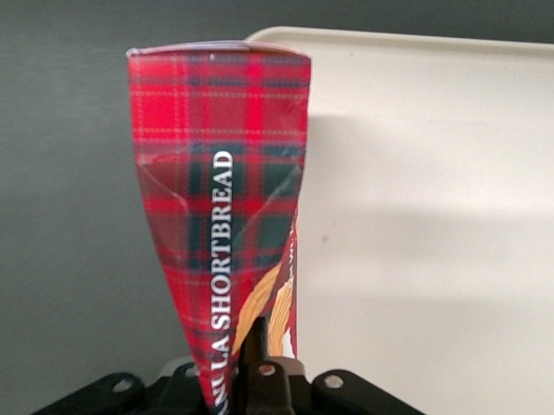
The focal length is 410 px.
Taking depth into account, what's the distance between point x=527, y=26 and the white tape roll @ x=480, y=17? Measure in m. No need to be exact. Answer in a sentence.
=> I can't see the white tape roll here.
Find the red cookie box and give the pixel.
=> x=222, y=231
